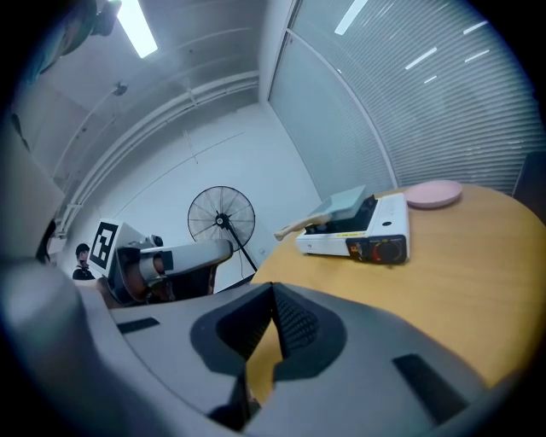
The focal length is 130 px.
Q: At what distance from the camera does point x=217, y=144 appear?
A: 1.77 m.
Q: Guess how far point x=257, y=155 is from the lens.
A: 1.81 m.
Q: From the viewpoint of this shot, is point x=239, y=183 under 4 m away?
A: Yes.
